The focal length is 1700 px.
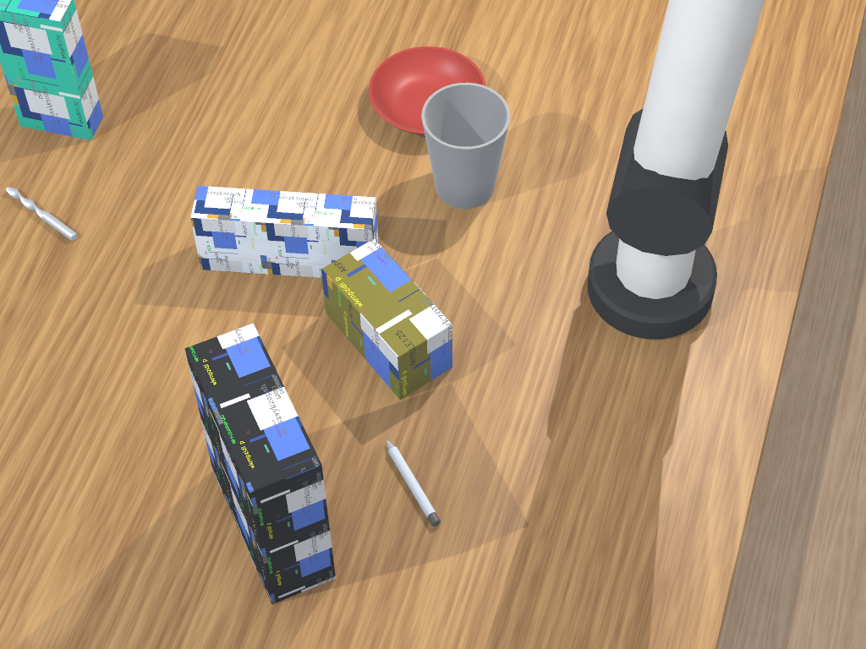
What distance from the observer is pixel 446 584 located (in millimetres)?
1510

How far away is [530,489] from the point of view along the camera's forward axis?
5.132 ft

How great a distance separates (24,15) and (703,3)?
0.705 metres

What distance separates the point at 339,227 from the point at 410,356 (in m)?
0.153

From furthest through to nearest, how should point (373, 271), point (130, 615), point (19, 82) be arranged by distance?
1. point (19, 82)
2. point (373, 271)
3. point (130, 615)

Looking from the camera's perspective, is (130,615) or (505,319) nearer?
(130,615)

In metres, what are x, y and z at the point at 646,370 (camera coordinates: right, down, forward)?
(0.205, 0.044, 1.638)

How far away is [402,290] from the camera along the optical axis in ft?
5.259

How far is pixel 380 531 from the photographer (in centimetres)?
154.1

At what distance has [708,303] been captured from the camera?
1651 millimetres

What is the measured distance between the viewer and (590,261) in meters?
1.673

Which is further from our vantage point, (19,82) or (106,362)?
(19,82)

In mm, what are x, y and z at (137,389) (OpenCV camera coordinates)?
(-283, 63, 1630)

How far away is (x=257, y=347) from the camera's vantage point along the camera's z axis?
1411 millimetres

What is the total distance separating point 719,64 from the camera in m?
1.373

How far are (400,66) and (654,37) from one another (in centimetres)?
28.7

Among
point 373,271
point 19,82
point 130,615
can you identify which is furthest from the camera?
point 19,82

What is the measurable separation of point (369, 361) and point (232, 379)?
0.266 m

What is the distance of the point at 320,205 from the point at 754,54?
546 mm

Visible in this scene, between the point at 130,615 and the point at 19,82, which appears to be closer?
the point at 130,615

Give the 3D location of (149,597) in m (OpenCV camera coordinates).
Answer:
(-0.251, 0.241, 1.506)

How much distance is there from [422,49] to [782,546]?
3.125 ft

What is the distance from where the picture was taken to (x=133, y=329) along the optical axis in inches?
65.76
